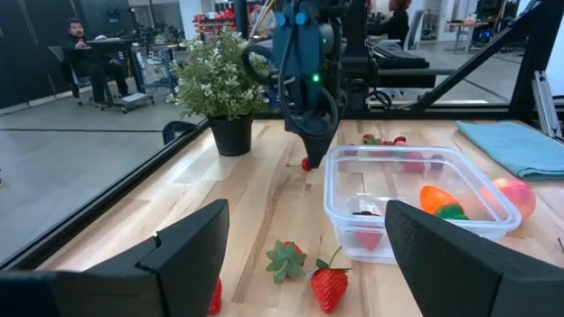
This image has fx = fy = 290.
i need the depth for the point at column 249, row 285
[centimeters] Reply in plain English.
The point at column 249, row 285 sits 28.4cm from the camera.
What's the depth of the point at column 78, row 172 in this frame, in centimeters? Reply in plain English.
The point at column 78, row 172 sits 214.3cm from the camera.
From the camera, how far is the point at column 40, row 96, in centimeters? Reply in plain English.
The camera is separated from the point at column 40, row 96 by 348.1cm.
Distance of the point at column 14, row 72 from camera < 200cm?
Nope
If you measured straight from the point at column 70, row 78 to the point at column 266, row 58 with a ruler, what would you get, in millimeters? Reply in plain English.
The Euclidean distance from the point at column 70, row 78 to the point at column 266, row 58 measures 4134mm.
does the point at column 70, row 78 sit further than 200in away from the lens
Nope
